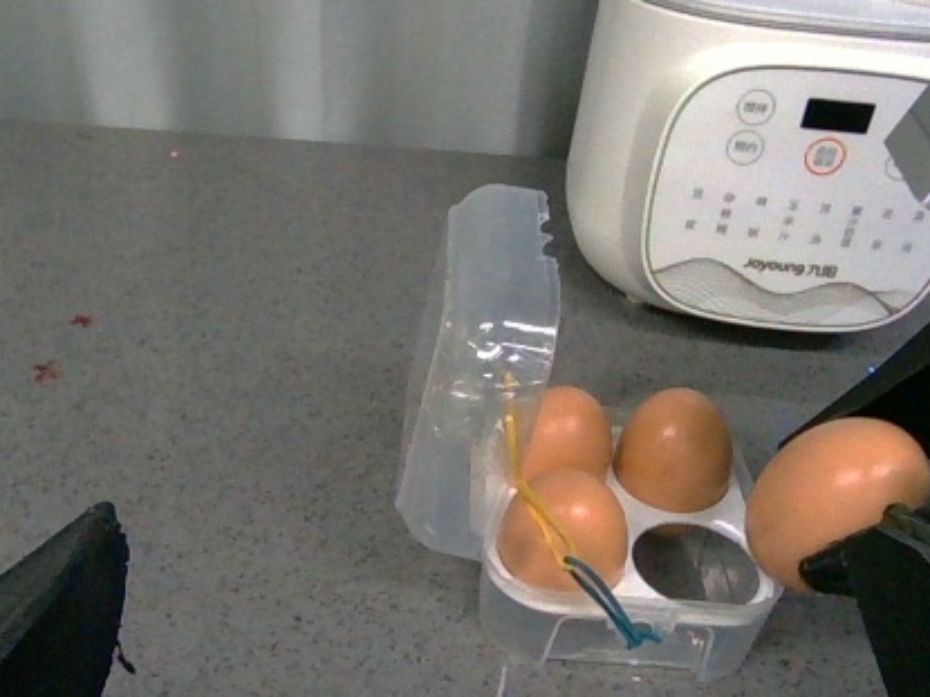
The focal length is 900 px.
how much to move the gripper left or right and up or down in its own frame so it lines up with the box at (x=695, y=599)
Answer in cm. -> 9.1 right / 16.1 down
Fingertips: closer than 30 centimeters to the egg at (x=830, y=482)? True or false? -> True
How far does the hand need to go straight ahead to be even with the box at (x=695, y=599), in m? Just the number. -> 0.147
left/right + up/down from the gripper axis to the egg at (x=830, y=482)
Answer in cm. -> 10.2 right / 7.9 down
